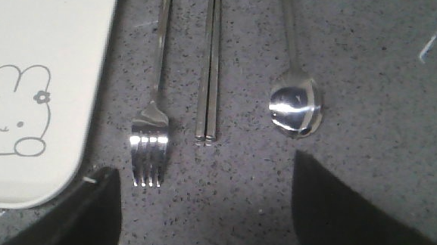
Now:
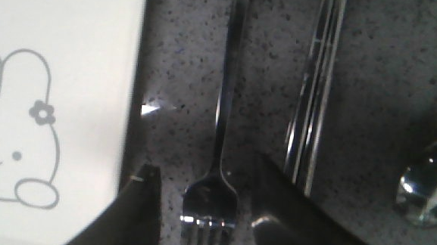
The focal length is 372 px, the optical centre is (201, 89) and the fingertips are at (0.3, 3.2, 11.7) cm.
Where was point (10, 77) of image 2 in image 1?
[24, 80]
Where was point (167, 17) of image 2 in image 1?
[123, 44]
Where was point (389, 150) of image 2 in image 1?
[262, 95]
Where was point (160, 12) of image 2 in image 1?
[118, 42]
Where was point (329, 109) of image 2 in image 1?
[221, 77]
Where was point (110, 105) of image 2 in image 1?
[86, 88]
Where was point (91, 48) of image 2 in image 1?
[77, 60]
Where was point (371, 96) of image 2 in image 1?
[244, 68]
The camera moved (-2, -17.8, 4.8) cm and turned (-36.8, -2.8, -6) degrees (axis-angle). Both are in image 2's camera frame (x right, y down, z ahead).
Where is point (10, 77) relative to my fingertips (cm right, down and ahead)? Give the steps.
In image 1: (24, 80)
Lens distortion: small
Corrected for the turn = (24, 80) rotated by (36.8, 2.8, 6) degrees = (16, -225)
Shift in y = -225 - 77 = -302 px
Pixels from centre = -225 - 89 = -314 px
Depth = (focal length · move down - pixels from centre · move ahead) / shift = (372 · (-17.8) - (-314) · 4.8) / (-302) = (-6621.6 - (-1507.2)) / (-302) = -5114.4 / (-302) = 16.9 cm
Right of the camera = (x - centre x) · depth / focal length = (10 - 201) · 16.9 / 372 = -8.7 cm
Down from the camera = (y - centre y) · depth / focal length = (77 - 89) · 16.9 / 372 = -0.5 cm
From the fingertips = (right, down, depth) - fingertips = (-8.7, -0.5, 16.9) - (0.3, 3.2, 11.7) = (-9.0, -3.7, 5.2) cm
Would the fingertips close on that exact spot? no
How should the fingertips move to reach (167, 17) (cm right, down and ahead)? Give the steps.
In image 1: (123, 44)
Lens distortion: small
Corrected for the turn = (123, 44) rotated by (36.8, 2.8, 6) degrees = (140, -275)
Shift in y = -275 - 17 = -292 px
Pixels from centre = -275 - 89 = -364 px
Depth = (focal length · move down - pixels from centre · move ahead) / shift = (372 · (-17.8) - (-364) · 4.8) / (-292) = (-6621.6 - (-1747.2)) / (-292) = -4874.4 / (-292) = 16.7 cm
Right of the camera = (x - centre x) · depth / focal length = (167 - 201) · 16.7 / 372 = -1.5 cm
Down from the camera = (y - centre y) · depth / focal length = (17 - 89) · 16.7 / 372 = -3.2 cm
From the fingertips = (right, down, depth) - fingertips = (-1.5, -3.2, 16.7) - (0.3, 3.2, 11.7) = (-1.8, -6.4, 5.0) cm
Would the fingertips close on that exact spot? no
